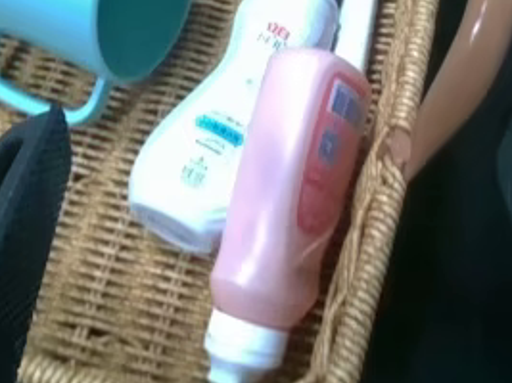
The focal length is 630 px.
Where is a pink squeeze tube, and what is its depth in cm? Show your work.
Pixel: (307, 119)
Edges: (252, 128), (358, 155)
Size in pixels = √((358 − 252)² + (155 − 128)²) = 109 px
Actual size ≈ 3.9 cm
Depth = focal length × actual size / size in pixels = 630 × 3.9 / 109 = 22.5 cm
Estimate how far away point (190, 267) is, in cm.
24.7
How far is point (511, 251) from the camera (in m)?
0.25
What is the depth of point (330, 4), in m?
0.26
